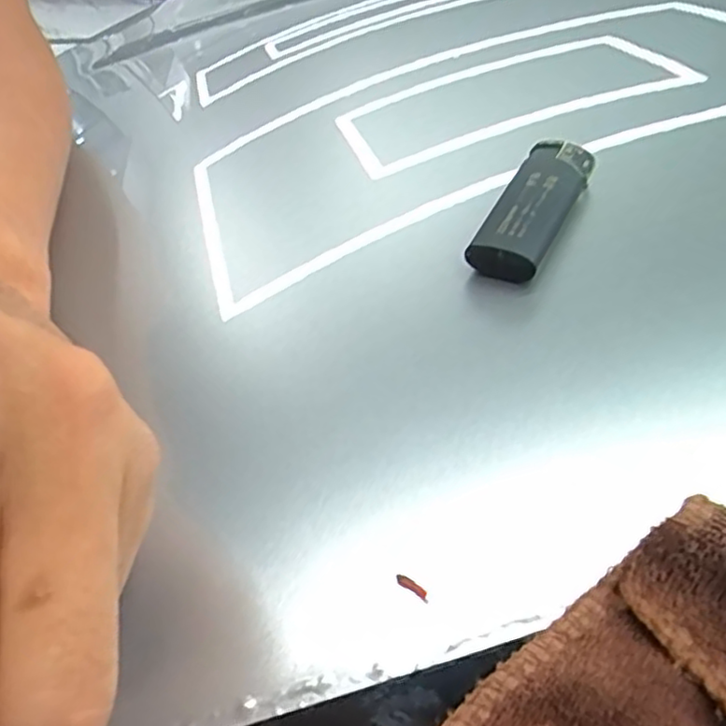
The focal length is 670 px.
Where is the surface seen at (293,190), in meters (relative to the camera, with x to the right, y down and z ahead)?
(-0.172, -0.431, 1.676)

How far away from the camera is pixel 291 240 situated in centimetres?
175.8

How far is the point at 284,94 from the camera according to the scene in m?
1.592

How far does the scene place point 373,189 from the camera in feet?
4.789

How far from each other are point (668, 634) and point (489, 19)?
856 millimetres

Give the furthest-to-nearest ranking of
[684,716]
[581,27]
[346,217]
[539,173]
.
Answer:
[346,217] > [581,27] > [539,173] > [684,716]

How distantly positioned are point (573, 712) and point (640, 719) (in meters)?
0.012

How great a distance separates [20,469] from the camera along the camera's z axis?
0.100m

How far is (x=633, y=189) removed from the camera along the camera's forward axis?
286 millimetres

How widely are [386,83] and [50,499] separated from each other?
1.197 metres

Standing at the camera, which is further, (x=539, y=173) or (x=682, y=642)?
(x=539, y=173)

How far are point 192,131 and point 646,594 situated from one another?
6.089 ft

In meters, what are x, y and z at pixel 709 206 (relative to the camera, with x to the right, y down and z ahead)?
(0.141, -0.064, 0.274)

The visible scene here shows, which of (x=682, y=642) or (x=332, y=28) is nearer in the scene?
(x=682, y=642)

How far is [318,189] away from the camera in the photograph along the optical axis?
1.614m

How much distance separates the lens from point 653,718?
0.122m

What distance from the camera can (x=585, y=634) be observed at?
13.6 cm

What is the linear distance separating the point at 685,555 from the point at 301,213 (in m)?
1.633

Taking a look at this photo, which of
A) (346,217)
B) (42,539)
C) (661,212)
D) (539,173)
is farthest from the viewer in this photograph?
(346,217)

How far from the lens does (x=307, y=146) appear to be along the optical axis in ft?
5.143

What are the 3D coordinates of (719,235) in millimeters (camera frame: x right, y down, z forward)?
(160, -57, 302)

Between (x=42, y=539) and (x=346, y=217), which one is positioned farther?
(x=346, y=217)

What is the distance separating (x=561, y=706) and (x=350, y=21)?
1.420 meters
